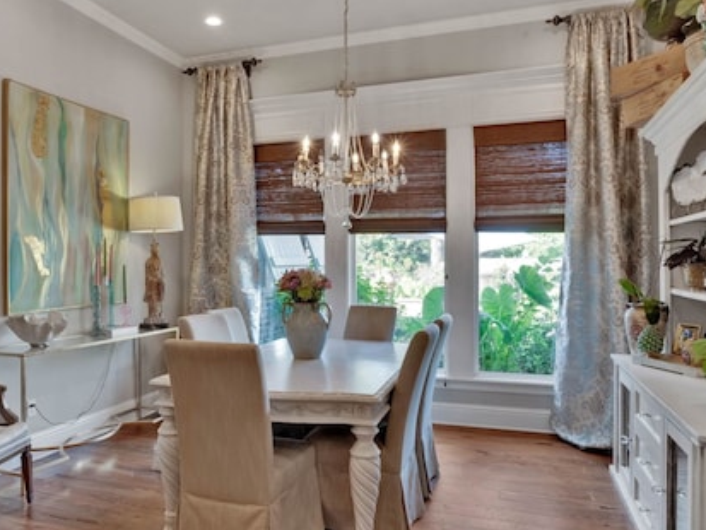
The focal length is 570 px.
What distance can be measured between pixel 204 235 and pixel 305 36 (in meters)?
1.87

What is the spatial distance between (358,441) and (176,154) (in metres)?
3.60

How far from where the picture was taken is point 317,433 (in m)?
2.70

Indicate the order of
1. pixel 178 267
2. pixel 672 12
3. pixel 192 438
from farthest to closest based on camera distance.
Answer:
pixel 178 267 → pixel 672 12 → pixel 192 438

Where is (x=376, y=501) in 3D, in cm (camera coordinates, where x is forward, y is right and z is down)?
(245, 10, 102)

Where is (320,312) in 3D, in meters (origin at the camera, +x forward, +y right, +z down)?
(3.14, -0.19, 0.26)

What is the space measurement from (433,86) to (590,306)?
2.01m

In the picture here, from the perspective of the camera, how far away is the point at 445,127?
4503 millimetres

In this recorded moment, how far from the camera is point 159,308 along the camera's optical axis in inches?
174

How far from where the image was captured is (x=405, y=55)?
15.1 feet

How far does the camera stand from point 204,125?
4.95m

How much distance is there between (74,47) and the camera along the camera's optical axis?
12.7 feet

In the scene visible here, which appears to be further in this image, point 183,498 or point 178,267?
point 178,267

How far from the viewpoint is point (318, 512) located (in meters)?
2.54

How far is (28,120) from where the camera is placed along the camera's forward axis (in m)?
3.46

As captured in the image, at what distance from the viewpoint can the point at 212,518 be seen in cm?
224

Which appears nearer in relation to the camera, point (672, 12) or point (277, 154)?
point (672, 12)

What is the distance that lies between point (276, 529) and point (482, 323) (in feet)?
8.92

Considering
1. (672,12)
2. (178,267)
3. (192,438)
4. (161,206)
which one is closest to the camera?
(192,438)

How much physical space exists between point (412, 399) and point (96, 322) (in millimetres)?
2486

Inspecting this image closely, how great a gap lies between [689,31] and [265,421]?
106 inches

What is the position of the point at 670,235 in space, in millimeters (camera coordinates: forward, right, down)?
(3219, 1710, -161)

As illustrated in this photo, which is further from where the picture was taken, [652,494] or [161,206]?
[161,206]
